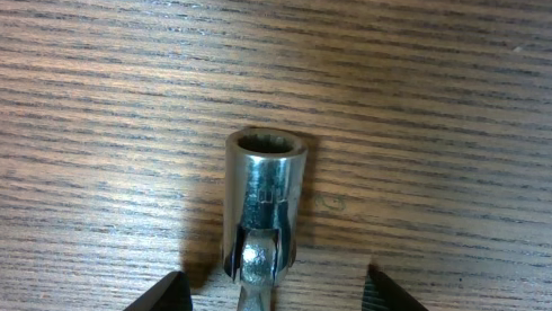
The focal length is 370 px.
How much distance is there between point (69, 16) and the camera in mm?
78

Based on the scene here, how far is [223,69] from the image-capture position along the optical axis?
3.12 inches

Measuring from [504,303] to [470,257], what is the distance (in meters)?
0.019

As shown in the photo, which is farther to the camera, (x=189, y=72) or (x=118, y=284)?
(x=118, y=284)

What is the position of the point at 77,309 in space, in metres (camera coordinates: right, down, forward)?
(-0.059, 0.046, 0.108)

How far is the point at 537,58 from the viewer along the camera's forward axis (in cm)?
7.4

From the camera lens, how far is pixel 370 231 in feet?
0.298

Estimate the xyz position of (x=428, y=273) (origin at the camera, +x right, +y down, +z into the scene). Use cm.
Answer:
(4.0, 3.1, 9.4)

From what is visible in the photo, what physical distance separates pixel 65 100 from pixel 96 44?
0.62 inches

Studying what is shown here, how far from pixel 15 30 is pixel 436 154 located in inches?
3.81

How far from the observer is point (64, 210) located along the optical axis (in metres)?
0.095

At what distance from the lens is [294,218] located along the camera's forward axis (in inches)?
3.12

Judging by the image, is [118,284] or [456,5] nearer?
[456,5]

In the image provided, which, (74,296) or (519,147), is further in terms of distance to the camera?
(74,296)

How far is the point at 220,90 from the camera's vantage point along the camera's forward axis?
8.1 centimetres

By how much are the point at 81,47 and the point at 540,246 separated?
4.63 inches

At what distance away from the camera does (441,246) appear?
91 mm

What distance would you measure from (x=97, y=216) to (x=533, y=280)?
114 millimetres

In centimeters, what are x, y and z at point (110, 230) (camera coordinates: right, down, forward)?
(-4.4, 2.0, 9.6)

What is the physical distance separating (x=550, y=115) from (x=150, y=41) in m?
0.087

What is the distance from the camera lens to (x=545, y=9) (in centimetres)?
7.0
